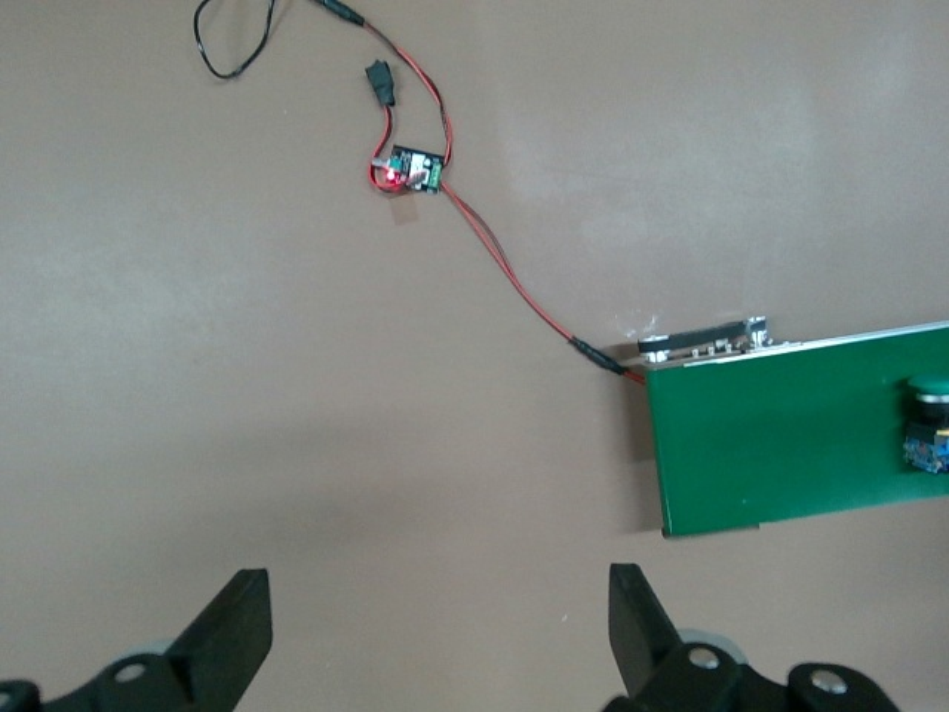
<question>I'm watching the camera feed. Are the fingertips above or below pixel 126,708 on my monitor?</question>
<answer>In the camera image, the fingertips are above pixel 126,708.</answer>
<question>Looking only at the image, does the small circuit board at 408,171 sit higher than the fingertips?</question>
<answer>Yes.</answer>
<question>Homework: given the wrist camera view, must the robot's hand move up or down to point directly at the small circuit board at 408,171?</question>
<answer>Up.</answer>
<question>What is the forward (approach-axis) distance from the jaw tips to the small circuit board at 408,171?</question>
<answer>39 centimetres in the pointing direction.</answer>
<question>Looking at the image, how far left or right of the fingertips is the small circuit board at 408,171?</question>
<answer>Estimate: 6 centimetres to the left.</answer>
